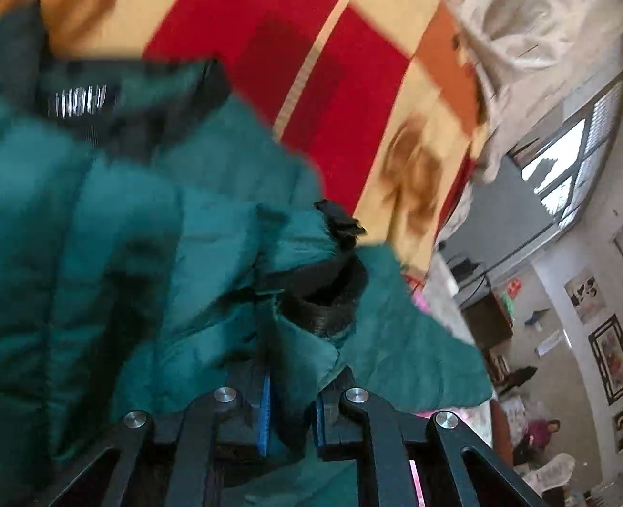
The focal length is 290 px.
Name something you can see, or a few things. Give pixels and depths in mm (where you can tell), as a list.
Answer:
- black collar [122, 106]: 125 mm
- window [570, 163]
- grey cabinet [494, 225]: 942 mm

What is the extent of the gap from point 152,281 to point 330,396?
82 mm

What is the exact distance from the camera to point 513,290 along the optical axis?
3.932 meters

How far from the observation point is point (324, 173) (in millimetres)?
321

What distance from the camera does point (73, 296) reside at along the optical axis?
0.086 m

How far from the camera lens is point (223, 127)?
0.181 meters

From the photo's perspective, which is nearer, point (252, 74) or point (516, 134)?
point (252, 74)

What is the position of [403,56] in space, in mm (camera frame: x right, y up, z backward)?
(128, 267, -322)

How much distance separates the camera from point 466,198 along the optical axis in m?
0.742

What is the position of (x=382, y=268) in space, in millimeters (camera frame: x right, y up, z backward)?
(74, -15, -301)

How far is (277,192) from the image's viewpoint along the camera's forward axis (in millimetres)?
219

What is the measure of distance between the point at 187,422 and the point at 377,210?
15.47 inches

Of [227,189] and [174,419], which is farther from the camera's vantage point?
[227,189]

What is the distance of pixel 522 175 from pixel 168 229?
130.5 centimetres

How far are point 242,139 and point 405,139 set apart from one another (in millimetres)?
291

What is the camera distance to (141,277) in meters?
0.105

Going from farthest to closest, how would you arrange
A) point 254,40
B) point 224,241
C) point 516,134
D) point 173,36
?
point 516,134 > point 254,40 > point 173,36 > point 224,241

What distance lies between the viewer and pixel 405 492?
4.2 centimetres
